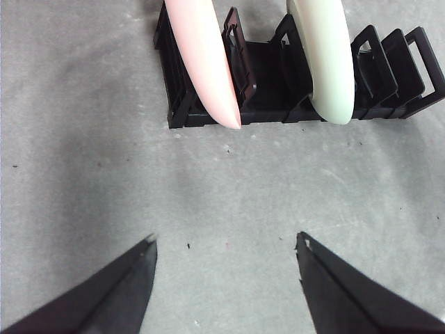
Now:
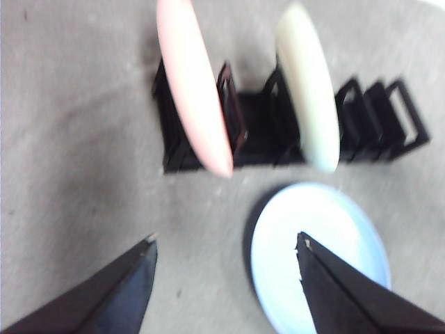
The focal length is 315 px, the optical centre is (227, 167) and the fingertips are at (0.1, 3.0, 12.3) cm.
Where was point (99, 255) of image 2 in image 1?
[107, 209]
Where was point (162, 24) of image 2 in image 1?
out of view
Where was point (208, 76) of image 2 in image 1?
[213, 25]
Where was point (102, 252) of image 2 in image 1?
[109, 205]
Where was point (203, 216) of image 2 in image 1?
[211, 171]
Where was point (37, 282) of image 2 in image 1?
[47, 234]
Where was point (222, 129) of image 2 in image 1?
[229, 81]
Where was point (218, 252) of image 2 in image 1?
[227, 207]
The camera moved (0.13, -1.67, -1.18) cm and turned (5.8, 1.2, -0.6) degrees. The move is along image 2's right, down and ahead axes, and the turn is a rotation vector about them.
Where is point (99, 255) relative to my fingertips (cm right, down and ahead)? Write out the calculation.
Match in image 1: (107, 209)
Lens distortion: small
With the camera's turn undone = (107, 209) rotated by (-5.8, -1.2, 0.6) degrees = (96, 241)
Shift in y = 241 - 255 = -14 px
Pixels from centre = 241 - 167 = 74 px
Depth = (focal length × move down - pixels from centre × move ahead) / shift = (315 × (-1.67) - 74 × (-1.18)) / (-14) = (-526.05 - (-87.32)) / (-14) = -438.73 / (-14) = 31.3 cm
Right of the camera = (x - centre x) × depth / focal length = (99 - 227) × 31.3 / 315 = -12.7 cm
Down from the camera = (y - centre y) × depth / focal length = (255 - 167) × 31.3 / 315 = 8.7 cm
Offset = (right, down, depth) - fingertips = (-12.7, 8.7, 31.3) - (0.1, 3.0, 12.3) = (-12.8, 5.7, 19.0) cm
Between the fingers? no
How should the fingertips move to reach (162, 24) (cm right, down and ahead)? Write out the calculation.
Match in image 1: out of view, so can't triangulate
Depth by eye ≈ 27.2 cm
Right of the camera = (x - centre x) × depth / focal length = (162 - 227) × 27.2 / 315 = -5.6 cm
Down from the camera = (y - centre y) × depth / focal length = (24 - 167) × 27.2 / 315 = -12.3 cm
Offset = (right, down, depth) - fingertips = (-5.6, -12.3, 27.2) - (0.1, 3.0, 12.3) = (-5.7, -15.3, 14.9) cm
Between the fingers? no
